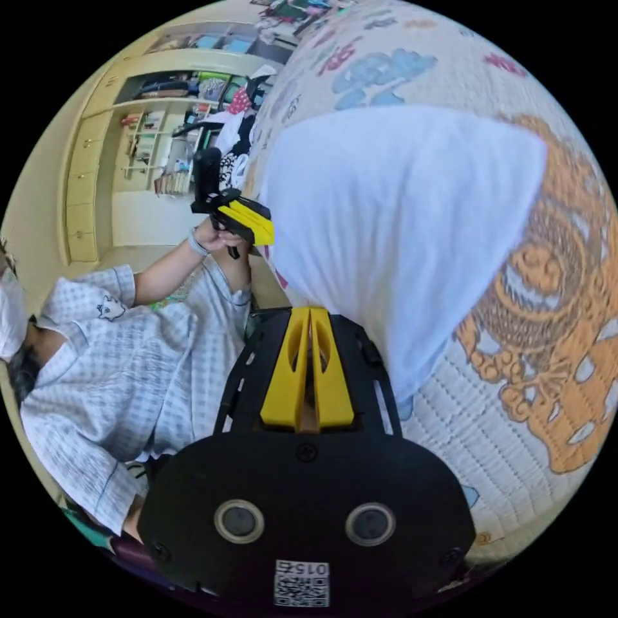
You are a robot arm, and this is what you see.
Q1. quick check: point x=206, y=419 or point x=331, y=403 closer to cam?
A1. Point x=331, y=403.

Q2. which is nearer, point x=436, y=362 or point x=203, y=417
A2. Point x=436, y=362.

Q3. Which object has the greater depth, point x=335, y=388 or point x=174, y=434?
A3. Point x=174, y=434.

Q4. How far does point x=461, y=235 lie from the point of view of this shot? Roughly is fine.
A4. 0.06 m.

